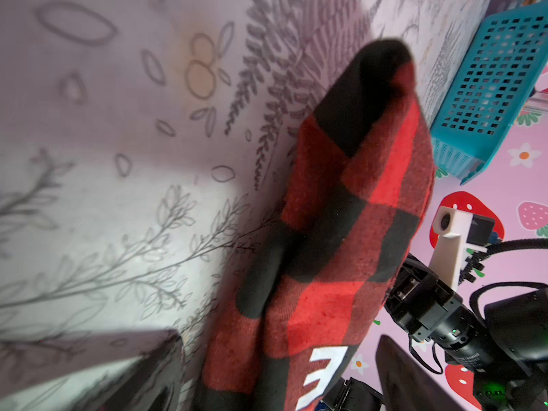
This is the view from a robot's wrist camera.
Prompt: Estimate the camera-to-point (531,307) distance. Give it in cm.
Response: The estimated depth of point (531,307) from the camera is 21.2 centimetres.

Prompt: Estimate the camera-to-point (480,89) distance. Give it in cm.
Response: The estimated depth of point (480,89) from the camera is 37.2 centimetres.

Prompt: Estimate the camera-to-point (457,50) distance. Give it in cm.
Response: The estimated depth of point (457,50) from the camera is 32.4 centimetres.

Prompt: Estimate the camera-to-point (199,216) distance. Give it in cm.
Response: The estimated depth of point (199,216) from the camera is 7.8 centimetres.

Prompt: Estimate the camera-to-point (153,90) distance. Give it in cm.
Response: The estimated depth of point (153,90) from the camera is 5.4 centimetres.

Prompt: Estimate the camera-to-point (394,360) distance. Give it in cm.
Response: The estimated depth of point (394,360) from the camera is 8.1 centimetres.

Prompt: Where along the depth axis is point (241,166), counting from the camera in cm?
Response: Point (241,166) has a depth from the camera of 8.4 centimetres.

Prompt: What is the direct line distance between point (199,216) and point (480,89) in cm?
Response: Going straight from point (199,216) to point (480,89) covers 50.5 centimetres.

